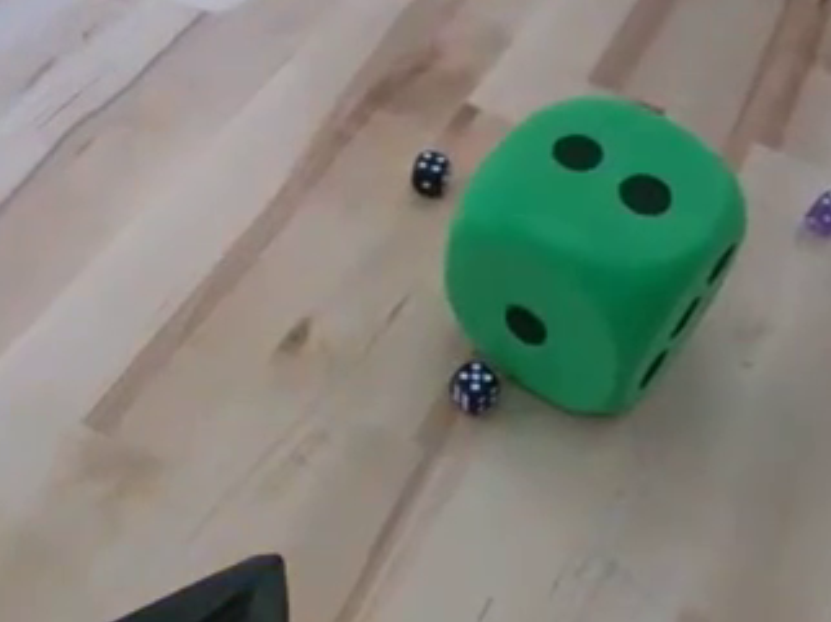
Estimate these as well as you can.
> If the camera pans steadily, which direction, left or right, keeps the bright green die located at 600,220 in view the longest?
right
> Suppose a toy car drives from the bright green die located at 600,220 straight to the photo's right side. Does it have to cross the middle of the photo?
no
